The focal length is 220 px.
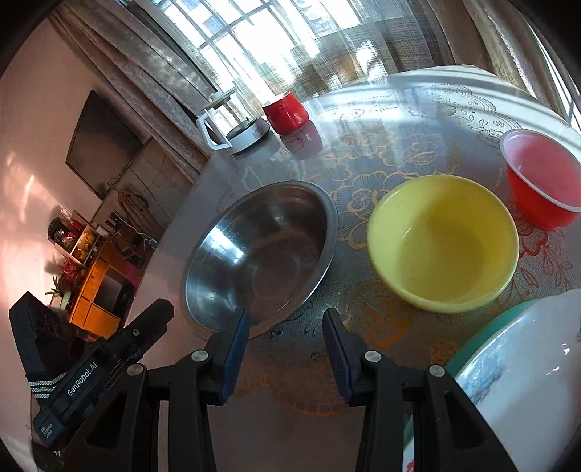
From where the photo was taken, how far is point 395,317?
151 millimetres

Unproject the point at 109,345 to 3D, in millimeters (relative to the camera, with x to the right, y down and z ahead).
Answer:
(-108, 56, 96)

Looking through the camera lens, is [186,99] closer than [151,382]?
No

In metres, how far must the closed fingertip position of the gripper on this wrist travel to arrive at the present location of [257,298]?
0.092

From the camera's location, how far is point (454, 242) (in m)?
0.147

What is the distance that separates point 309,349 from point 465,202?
0.180m

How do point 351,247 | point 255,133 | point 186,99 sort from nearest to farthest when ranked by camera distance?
1. point 351,247
2. point 255,133
3. point 186,99

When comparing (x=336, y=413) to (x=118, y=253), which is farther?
(x=118, y=253)

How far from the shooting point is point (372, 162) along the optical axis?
265mm

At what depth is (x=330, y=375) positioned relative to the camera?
15.0cm

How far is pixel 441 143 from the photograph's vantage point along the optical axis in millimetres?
219

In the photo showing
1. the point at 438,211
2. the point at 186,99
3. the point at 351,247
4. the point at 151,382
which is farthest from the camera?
the point at 186,99

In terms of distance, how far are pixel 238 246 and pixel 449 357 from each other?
8.92 inches

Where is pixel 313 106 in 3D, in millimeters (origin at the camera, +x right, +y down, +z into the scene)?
(79, -413, 527)

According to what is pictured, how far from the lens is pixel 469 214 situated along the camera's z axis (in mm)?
135

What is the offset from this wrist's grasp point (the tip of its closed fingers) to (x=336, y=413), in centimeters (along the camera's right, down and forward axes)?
(3.6, 8.0, 0.1)

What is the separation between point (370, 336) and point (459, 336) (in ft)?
0.232

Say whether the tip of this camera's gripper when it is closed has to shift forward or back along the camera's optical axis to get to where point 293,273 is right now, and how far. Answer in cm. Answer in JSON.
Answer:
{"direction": "forward", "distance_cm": 8.2}

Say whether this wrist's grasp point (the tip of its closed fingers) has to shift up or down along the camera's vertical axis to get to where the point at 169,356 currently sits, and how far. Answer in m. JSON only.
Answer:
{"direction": "down", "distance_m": 0.104}

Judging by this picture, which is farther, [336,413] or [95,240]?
[95,240]

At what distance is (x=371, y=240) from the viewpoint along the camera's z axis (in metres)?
0.150

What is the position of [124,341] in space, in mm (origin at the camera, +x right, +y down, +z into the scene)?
(-101, 56, 106)

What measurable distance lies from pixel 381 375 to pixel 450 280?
118 mm

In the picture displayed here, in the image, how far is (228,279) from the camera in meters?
0.229

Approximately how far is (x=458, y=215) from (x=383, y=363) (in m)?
0.152

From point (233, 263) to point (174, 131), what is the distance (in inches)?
42.35

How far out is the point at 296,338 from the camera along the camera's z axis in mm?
184
